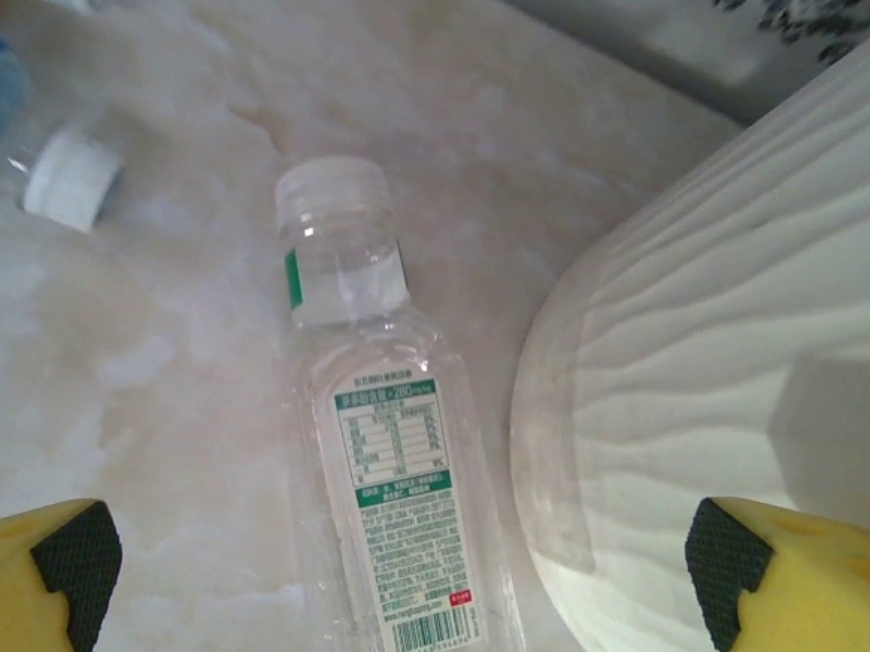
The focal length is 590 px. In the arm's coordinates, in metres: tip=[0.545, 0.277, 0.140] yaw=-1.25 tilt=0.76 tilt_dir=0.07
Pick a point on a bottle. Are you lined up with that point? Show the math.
Bottle: pixel (406, 572)
Going straight down, the gripper lands at: (345, 506)
Error right in the picture ≈ 0.016 m
Error up in the picture ≈ -0.017 m
Picture right, in the arm's axes = (cos(yaw), sin(yaw)) = (cos(-1.25), sin(-1.25)) = (0.315, -0.949)
Picture up, in the arm's axes = (-sin(yaw), cos(yaw)) = (0.949, 0.315)
Move = error right × picture right + error up × picture up = 0.016 × (0.315, -0.949) + (-0.017) × (0.949, 0.315) = (-0.011, -0.021) m
Goal = tip + move = (0.545, 0.277) + (-0.011, -0.021) = (0.534, 0.256) m
Distance to move = √((-0.011)² + (-0.021)²) = 0.024 m
Lined up (within 0.02 m)? 0.024 ≥ 0.02, so no
